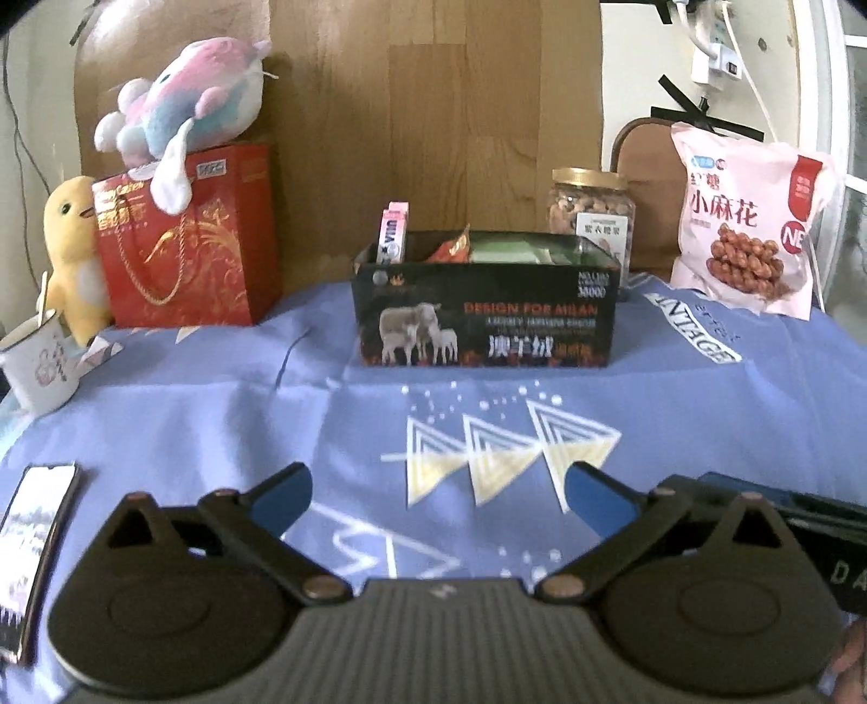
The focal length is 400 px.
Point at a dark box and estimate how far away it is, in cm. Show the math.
Position in the image: (467, 314)
Opposite edges: (353, 297), (616, 301)
Span in pixels = sqrt((616 - 353)**2 + (301 - 297)**2) = 263 px
True span ~ 19.7 cm
Distance = focal length * true span / span in pixels = 400 * 19.7 / 263 = 30.0 cm
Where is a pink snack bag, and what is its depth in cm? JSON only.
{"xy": [754, 201], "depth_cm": 35.0}
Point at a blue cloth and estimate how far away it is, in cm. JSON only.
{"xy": [705, 387], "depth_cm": 27.2}
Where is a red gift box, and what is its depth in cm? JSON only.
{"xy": [209, 265], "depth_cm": 35.6}
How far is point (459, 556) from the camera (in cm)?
17.4
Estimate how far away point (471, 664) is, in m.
0.04
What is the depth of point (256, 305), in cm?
40.1
